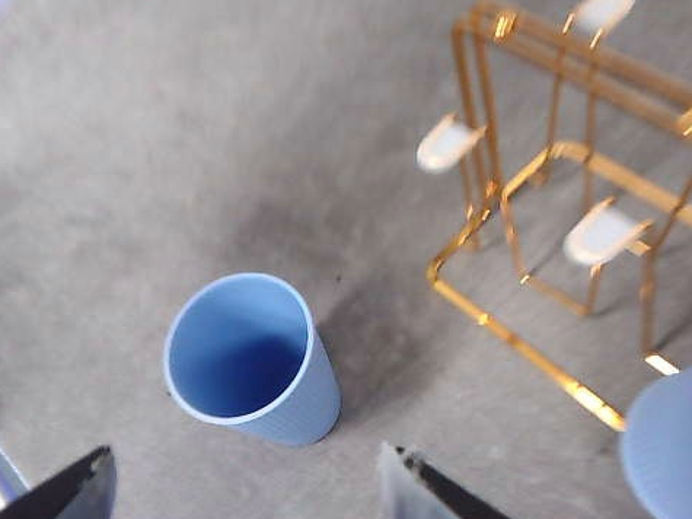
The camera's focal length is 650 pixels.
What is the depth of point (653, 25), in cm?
44.8
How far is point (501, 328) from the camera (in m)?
0.401
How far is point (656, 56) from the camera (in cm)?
43.7
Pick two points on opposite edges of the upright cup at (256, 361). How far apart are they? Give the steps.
True size ≈ 8.3 cm
Opposite edges: (237, 431), (279, 279)
Apparent size = √((279 − 237)² + (431 − 279)²) = 158 px
